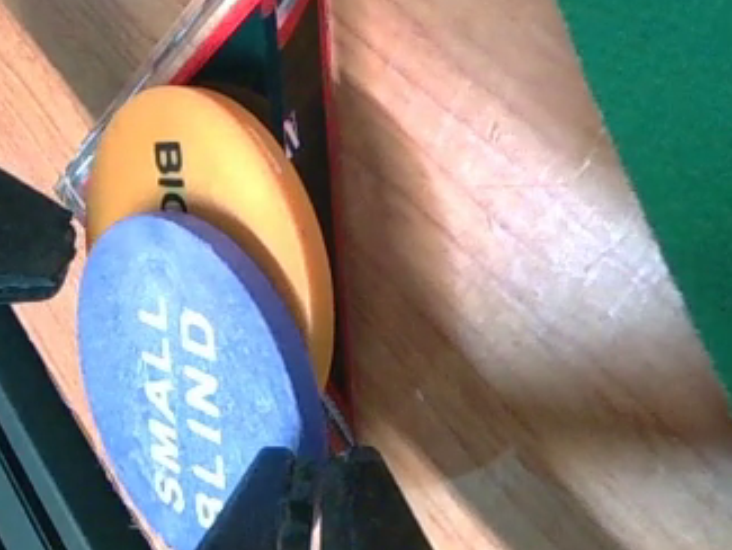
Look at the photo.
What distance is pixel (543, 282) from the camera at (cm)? Around 9.1 centimeters.
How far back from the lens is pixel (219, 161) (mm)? Looks like 101 millimeters.
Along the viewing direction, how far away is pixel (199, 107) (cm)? It's about 10.2 centimeters away.
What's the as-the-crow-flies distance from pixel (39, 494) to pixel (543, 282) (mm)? I'd say 136 millimeters.
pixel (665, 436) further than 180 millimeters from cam no
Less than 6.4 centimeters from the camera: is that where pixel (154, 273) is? no
